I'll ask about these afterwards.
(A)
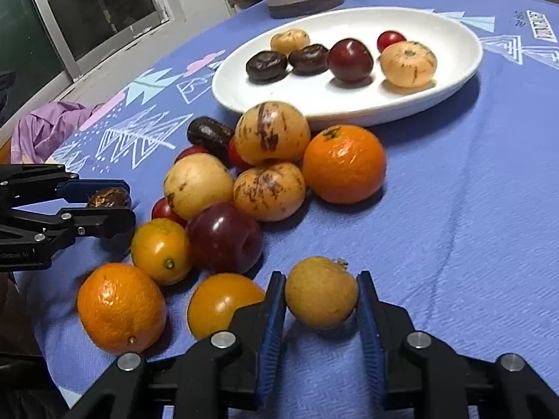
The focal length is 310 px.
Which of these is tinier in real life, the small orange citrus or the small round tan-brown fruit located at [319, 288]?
The small round tan-brown fruit.
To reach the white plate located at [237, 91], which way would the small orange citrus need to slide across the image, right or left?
Left.
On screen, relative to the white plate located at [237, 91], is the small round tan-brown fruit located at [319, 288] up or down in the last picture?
Down.
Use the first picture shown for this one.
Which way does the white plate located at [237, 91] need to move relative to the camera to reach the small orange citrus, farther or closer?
Closer.
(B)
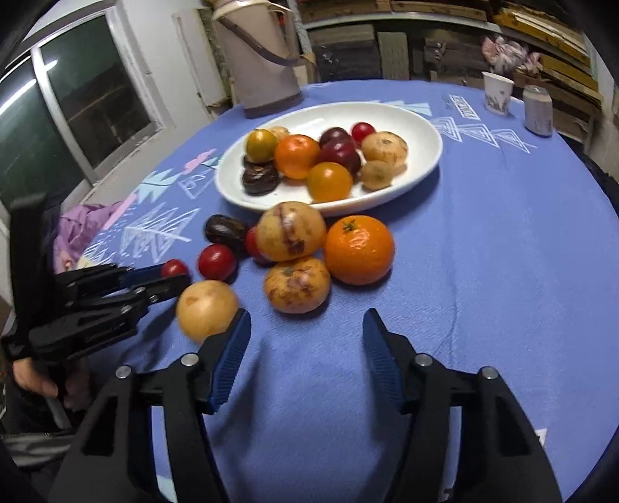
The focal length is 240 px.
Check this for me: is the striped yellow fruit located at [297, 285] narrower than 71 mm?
Yes.
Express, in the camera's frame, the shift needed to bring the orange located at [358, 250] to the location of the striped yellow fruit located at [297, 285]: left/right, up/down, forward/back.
Left by 35 mm, down by 20 mm, back by 1 mm.
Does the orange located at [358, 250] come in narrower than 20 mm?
No.
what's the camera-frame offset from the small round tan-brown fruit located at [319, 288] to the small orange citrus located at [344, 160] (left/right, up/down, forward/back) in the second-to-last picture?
Right by 13 mm, up by 52 mm, forward by 50 mm.
